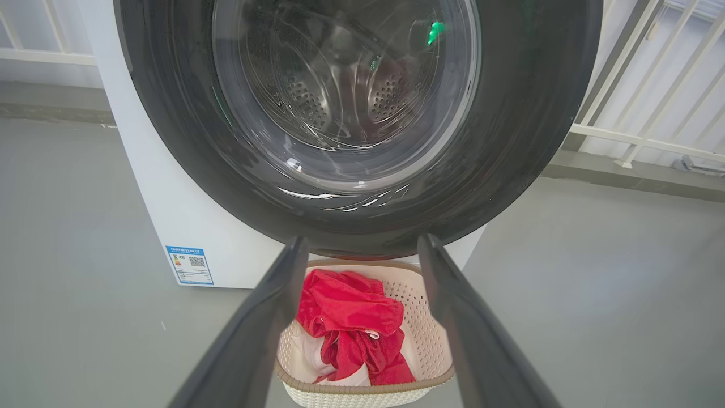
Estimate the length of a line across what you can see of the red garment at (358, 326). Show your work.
True size ≈ 15.5 cm
Endpoints: (309, 334), (402, 319)
Size in pixels = sqrt((402 - 309)^2 + (334 - 319)^2) = 94 px
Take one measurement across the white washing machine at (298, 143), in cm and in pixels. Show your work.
True size ≈ 55.0 cm
Endpoints: (123, 143), (559, 143)
Size in pixels = 559 - 123 = 436 px
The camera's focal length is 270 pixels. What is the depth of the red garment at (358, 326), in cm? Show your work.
Distance from the camera = focal length * true size / size in pixels = 270 * 15.5 / 94 = 44.5 cm
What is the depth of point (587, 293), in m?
0.714
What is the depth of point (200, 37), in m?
0.308
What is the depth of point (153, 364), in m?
0.449
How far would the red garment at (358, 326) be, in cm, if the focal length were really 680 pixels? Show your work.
Distance from the camera = focal length * true size / size in pixels = 680 * 15.5 / 94 = 112.1 cm
